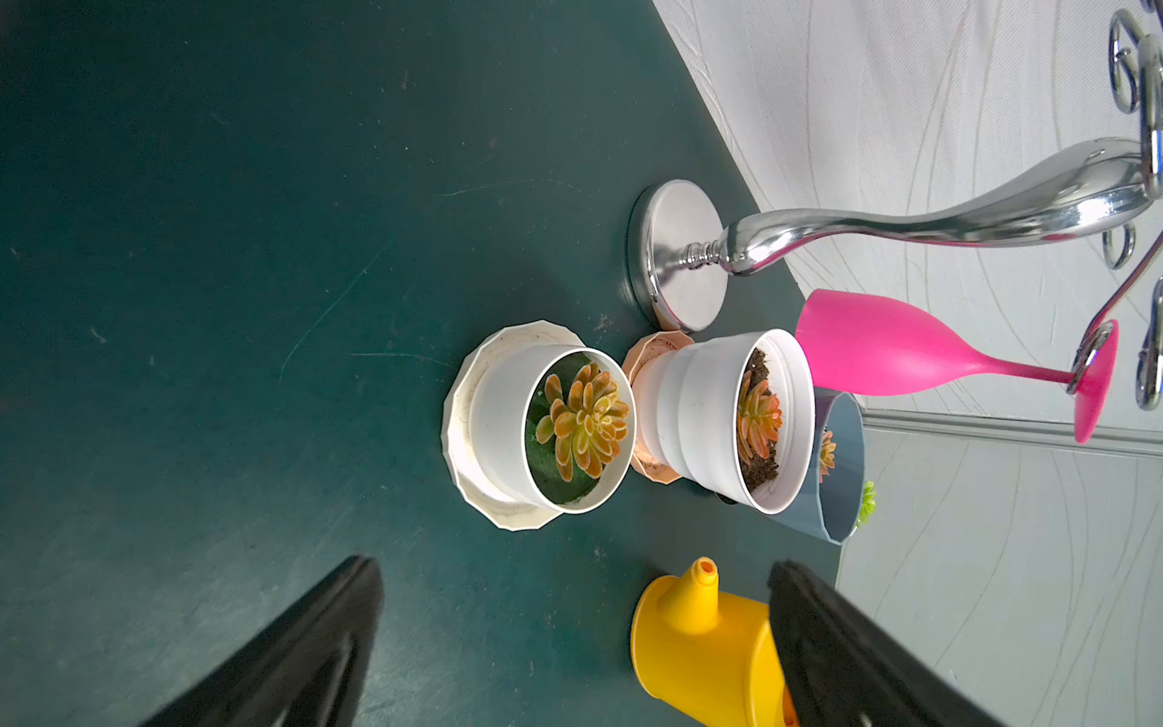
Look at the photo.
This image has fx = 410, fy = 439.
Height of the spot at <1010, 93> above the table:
23.8 cm
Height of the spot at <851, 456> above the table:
11.4 cm
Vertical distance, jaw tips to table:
18.2 cm
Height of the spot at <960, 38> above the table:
21.0 cm
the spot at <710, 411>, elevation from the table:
10.1 cm
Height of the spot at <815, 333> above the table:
13.0 cm
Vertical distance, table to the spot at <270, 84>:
0.0 cm
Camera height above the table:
25.5 cm
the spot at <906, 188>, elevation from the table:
14.9 cm
